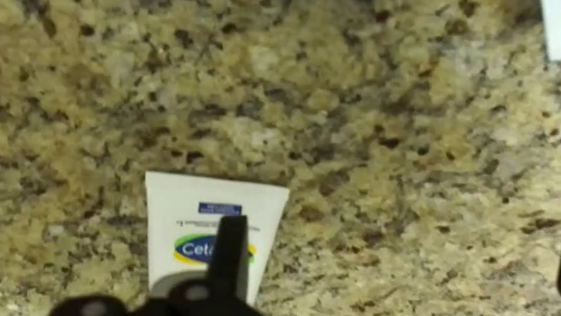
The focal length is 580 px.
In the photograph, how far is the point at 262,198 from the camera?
252 millimetres

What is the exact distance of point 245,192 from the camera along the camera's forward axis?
24.9 centimetres

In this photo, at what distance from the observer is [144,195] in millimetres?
251

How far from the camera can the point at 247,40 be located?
20.6 centimetres

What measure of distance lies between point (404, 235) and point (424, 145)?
0.055 m

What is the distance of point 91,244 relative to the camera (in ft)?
0.883

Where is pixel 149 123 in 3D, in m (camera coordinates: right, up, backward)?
(-0.051, 0.014, -0.227)

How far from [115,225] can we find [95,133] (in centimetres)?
5.2

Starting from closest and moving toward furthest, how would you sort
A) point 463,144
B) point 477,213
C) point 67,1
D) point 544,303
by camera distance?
point 67,1 → point 463,144 → point 477,213 → point 544,303

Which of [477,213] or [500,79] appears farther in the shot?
[477,213]

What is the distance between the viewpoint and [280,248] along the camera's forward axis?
0.276 metres

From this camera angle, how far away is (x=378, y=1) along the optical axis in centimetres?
19.8

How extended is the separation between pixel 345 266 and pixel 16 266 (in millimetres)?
157

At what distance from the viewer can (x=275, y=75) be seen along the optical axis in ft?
0.707

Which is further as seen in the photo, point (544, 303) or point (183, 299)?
point (544, 303)

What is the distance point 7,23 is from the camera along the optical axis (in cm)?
19.9

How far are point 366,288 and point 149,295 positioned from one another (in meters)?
0.111

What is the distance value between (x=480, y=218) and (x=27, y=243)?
0.689 feet

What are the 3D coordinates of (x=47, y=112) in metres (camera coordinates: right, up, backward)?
(-0.088, 0.017, -0.223)

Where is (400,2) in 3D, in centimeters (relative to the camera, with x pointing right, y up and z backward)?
(4.1, 5.3, -19.9)

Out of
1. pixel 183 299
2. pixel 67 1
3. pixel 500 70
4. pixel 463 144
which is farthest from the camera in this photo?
pixel 463 144

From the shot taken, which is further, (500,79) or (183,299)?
(500,79)

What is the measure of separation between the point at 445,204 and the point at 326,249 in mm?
61
